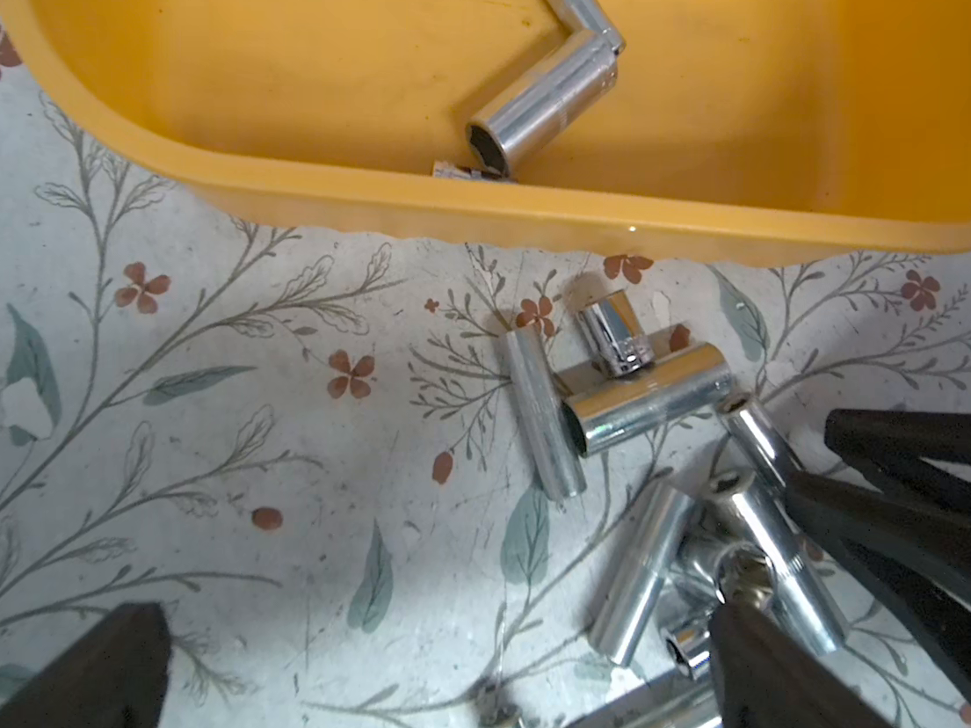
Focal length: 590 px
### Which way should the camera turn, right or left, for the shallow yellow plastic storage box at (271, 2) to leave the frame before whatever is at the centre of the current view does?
right

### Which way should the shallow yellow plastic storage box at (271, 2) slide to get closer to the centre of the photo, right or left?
right

